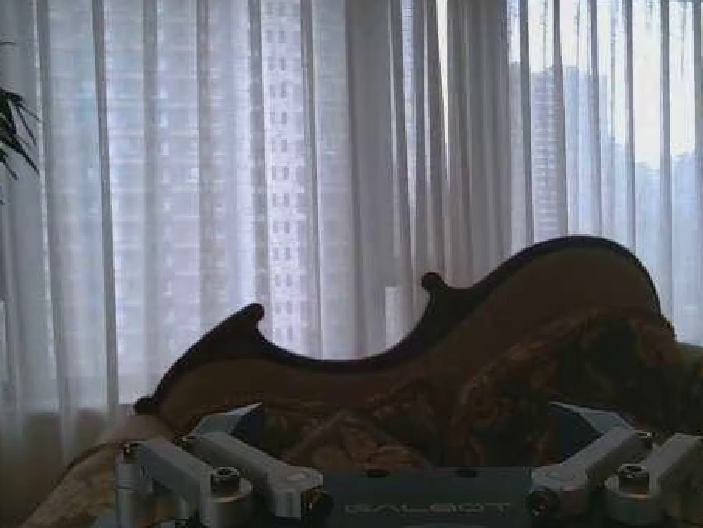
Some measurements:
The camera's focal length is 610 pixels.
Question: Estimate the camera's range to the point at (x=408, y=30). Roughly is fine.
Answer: Approximately 2.5 meters

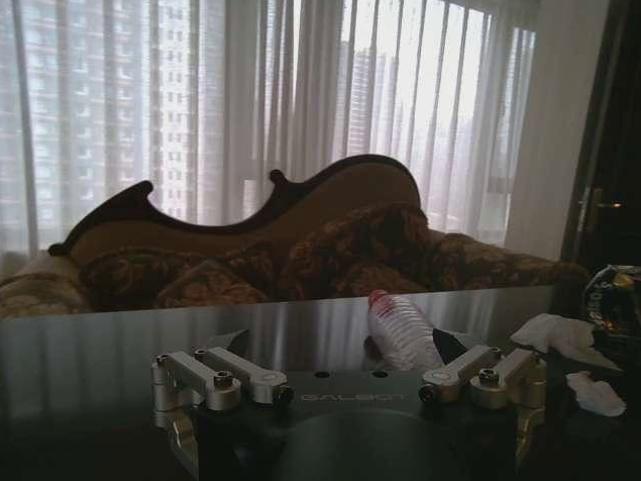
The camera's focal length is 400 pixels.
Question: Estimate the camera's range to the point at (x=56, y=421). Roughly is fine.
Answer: Approximately 0.3 meters

